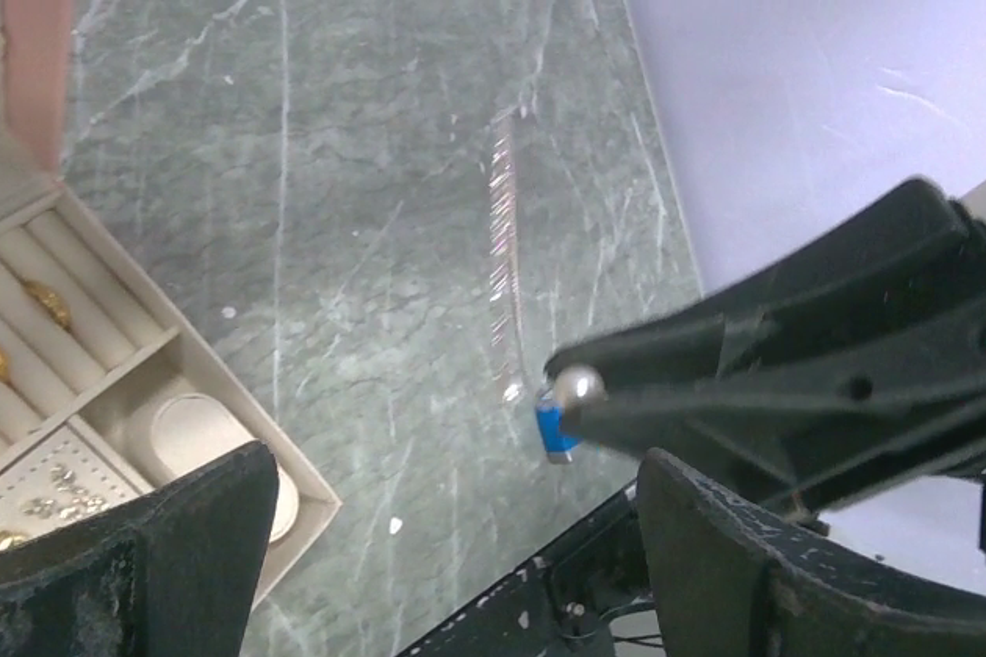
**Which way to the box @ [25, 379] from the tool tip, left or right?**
The side of the gripper that the box @ [25, 379] is on is the left.

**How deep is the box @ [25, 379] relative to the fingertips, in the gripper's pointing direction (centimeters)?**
To be level with the box @ [25, 379], the gripper must still advance 6.8 centimeters.

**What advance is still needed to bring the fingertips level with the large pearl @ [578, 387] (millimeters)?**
Along the tool axis, the large pearl @ [578, 387] sits beyond the tool tip by 42 millimeters.

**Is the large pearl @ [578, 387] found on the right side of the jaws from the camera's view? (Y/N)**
Y

